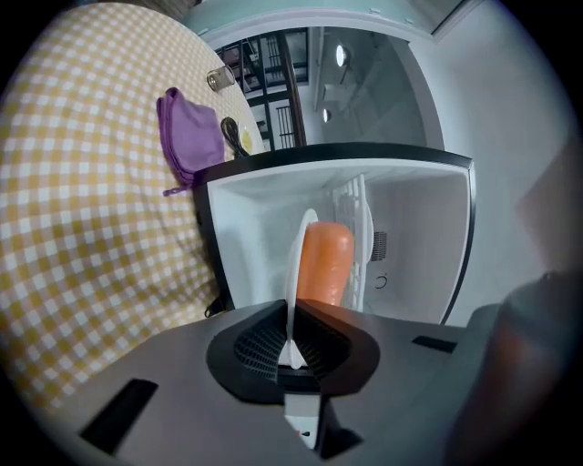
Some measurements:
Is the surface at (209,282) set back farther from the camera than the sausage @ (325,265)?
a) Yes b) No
a
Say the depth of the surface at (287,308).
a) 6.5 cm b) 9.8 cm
b
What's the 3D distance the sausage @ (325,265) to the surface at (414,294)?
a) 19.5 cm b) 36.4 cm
b
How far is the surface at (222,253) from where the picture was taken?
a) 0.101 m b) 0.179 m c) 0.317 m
b
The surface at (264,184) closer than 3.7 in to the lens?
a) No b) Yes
a
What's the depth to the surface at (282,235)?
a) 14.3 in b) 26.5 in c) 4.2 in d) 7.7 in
a
